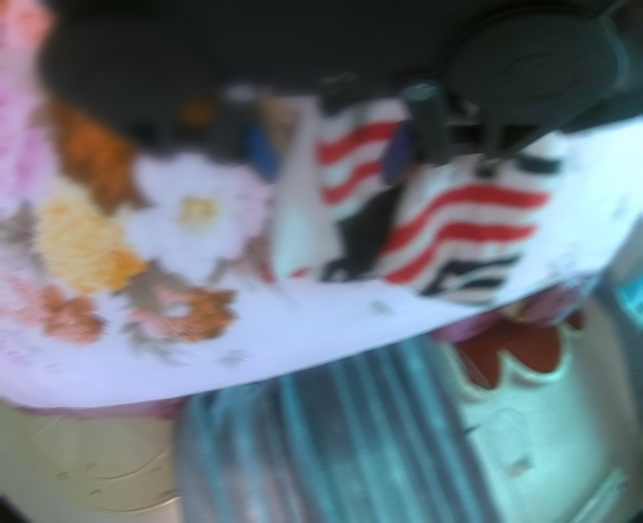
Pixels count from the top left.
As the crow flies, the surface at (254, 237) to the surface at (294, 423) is one hundred twenty-six centimetres.
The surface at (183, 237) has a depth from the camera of twenty-two centimetres.
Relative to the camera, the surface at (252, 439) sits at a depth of one hundred twelve centimetres.
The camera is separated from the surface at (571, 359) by one hundred forty-nine centimetres.
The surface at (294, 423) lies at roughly one hundred twenty-one centimetres from the camera.
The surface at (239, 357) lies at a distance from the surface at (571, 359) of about two hundred twenty-four centimetres.
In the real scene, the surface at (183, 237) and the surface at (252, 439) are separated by one hundred twenty-seven centimetres, point to point.
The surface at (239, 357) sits thirty-nine centimetres from the camera.
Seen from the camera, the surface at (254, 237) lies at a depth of twenty-five centimetres.
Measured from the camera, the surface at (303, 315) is thirty-six centimetres away.
